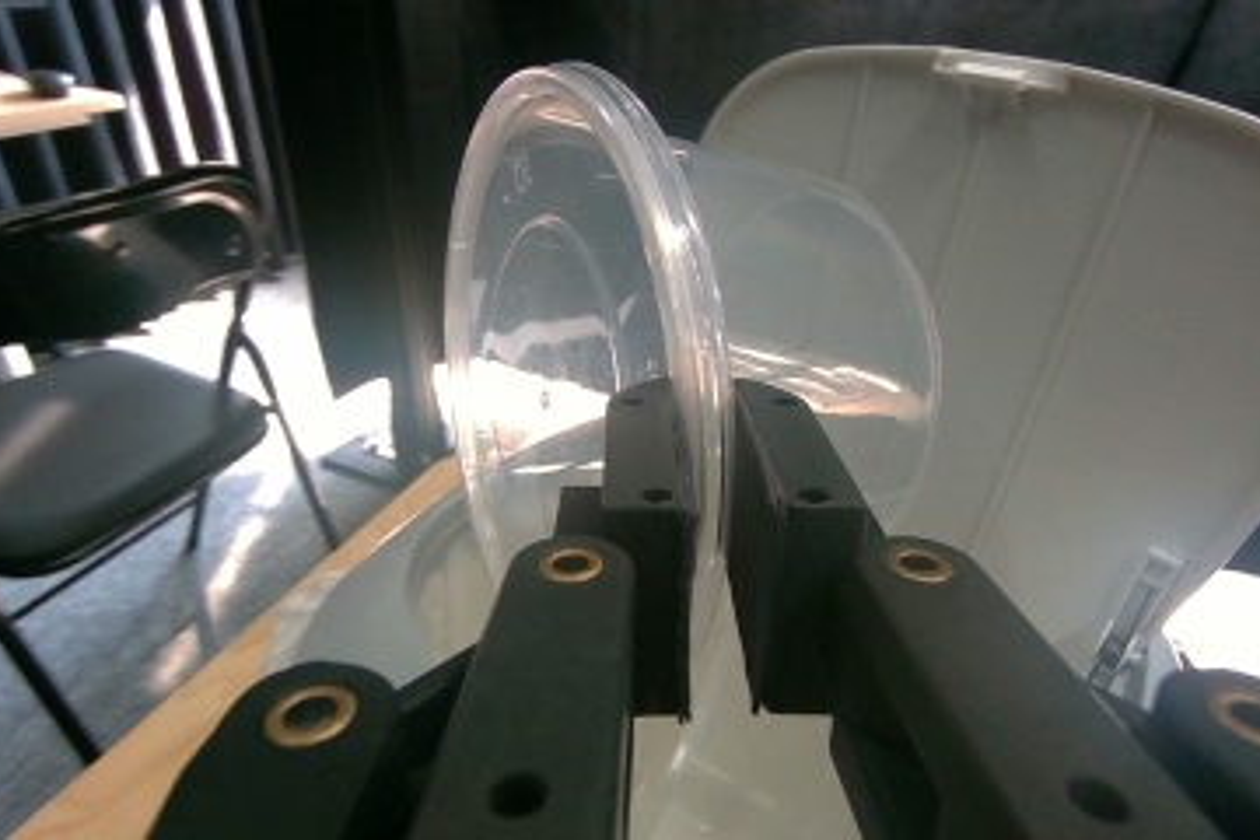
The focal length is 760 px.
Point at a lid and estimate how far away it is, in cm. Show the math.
Pixel: (1128, 229)
Opposite edges: (967, 55), (1223, 557)
Size in the image = √((1223 − 967)² + (557 − 55)²) = 564 px
Actual size ≈ 12.8 cm
Distance = focal length × actual size ÷ size in the image = 760 × 12.8 ÷ 564 = 17.2 cm
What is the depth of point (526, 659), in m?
0.061
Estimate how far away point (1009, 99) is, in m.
0.174
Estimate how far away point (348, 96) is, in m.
1.232
